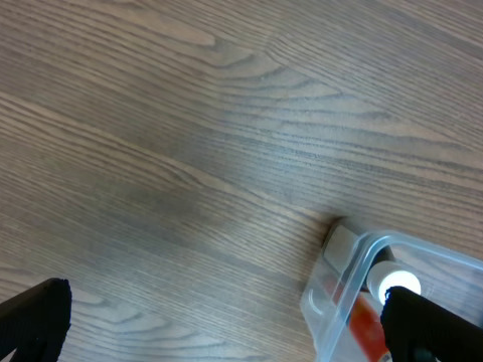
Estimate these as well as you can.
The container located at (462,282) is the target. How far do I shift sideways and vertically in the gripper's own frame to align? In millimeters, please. 253mm right and 176mm down
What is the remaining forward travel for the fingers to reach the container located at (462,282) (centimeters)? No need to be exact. 19cm
